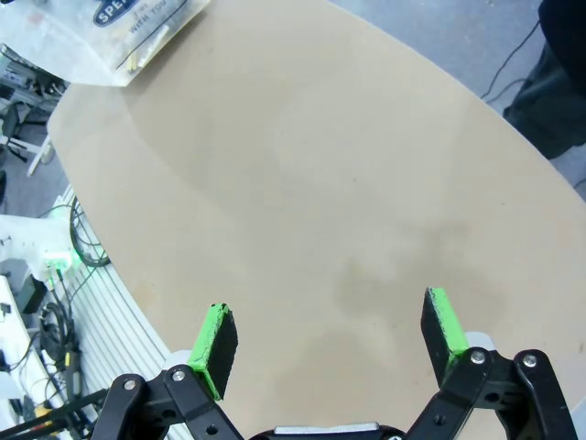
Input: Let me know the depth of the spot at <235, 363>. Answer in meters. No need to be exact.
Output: 0.46 meters
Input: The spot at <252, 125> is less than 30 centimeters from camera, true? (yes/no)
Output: no
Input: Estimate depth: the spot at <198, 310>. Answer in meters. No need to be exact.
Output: 0.48 meters
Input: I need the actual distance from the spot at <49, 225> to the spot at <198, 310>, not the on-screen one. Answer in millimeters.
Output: 566 millimeters
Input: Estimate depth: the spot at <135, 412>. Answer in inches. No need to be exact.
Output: 3 inches
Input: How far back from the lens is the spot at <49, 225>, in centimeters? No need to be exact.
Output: 71 centimeters
